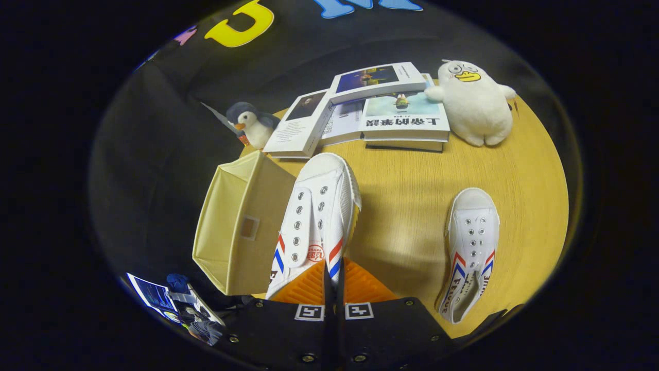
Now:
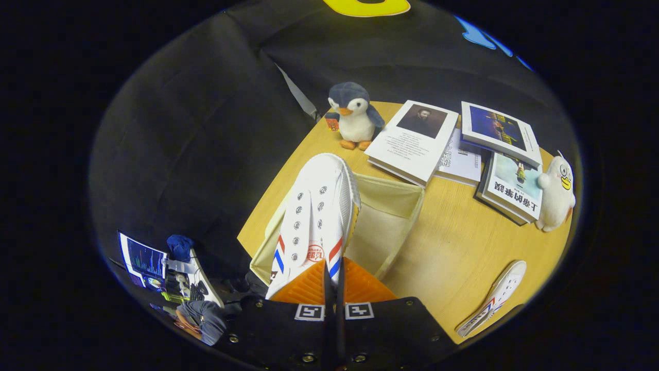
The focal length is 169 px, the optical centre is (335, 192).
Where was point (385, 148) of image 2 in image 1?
[275, 141]
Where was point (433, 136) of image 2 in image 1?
[310, 114]
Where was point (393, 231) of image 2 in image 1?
hidden
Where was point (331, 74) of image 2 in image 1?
[245, 100]
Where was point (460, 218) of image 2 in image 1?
[357, 170]
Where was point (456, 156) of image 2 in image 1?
[338, 120]
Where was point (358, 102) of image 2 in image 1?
[244, 115]
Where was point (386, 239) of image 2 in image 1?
hidden
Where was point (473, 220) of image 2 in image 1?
[373, 167]
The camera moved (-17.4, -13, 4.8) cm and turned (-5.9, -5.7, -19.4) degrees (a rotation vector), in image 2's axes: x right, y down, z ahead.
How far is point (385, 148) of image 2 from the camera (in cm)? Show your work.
Same point in image 1: (275, 141)
Lens distortion: too large to triangulate
Depth ≈ 38.0 cm
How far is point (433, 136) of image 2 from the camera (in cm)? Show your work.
Same point in image 1: (310, 114)
Lens distortion: too large to triangulate
Depth ≈ 34.0 cm
